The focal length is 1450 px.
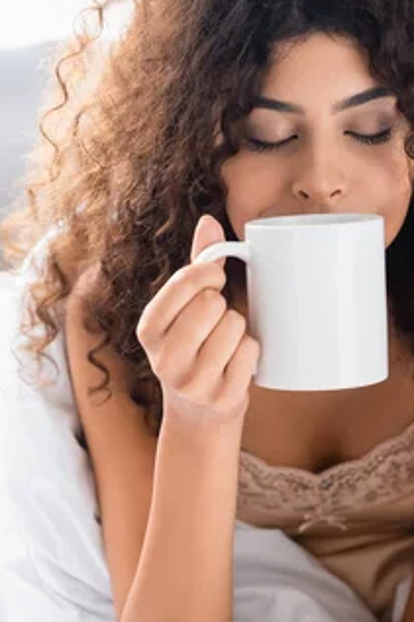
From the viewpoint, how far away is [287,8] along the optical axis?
1034 mm

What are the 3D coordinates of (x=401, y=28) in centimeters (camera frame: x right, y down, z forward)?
(14, -20, 103)

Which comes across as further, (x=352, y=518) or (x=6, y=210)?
(x=6, y=210)

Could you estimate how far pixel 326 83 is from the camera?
1.02 metres

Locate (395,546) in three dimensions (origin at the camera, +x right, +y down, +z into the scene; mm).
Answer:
(166, 207, 1271)

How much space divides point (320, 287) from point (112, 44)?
44cm

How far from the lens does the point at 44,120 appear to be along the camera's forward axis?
4.33 ft

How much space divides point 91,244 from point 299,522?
0.99ft

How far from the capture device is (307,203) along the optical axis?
3.33 feet

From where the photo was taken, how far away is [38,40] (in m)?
1.87

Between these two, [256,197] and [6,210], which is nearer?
[256,197]

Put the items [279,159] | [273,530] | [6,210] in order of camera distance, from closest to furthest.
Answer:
[279,159] < [273,530] < [6,210]

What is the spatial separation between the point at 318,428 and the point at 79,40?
398 millimetres

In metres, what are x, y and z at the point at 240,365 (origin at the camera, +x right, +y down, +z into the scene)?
(0.02, 0.03, 0.92)

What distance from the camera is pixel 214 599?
1069 millimetres

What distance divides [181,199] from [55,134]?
0.78 feet

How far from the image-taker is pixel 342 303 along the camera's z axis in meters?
0.88

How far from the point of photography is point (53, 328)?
1.23m

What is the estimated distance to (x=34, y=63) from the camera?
1.88m

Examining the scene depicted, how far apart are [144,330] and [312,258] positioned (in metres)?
0.14

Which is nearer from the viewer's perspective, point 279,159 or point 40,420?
point 279,159

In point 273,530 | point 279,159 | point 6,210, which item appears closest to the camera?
point 279,159

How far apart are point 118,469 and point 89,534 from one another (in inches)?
2.4
